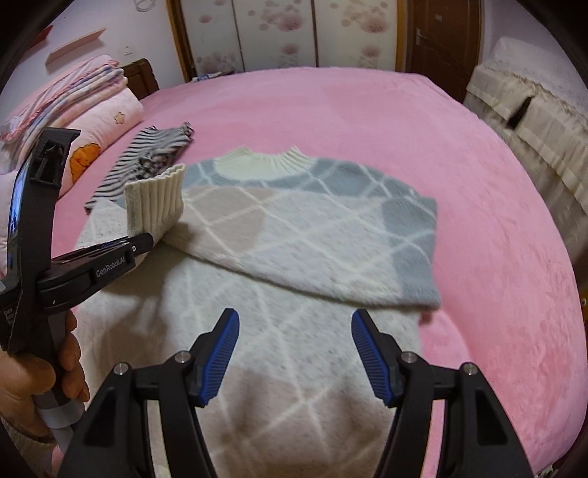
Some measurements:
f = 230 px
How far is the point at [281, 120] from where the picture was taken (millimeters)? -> 469 mm
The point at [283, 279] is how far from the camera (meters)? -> 0.211 m
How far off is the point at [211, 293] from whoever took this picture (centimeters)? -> 21.7 cm
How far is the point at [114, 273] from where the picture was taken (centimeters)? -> 10.7 cm
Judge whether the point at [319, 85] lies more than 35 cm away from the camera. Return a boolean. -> true
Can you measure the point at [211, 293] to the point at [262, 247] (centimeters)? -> 7.1 cm
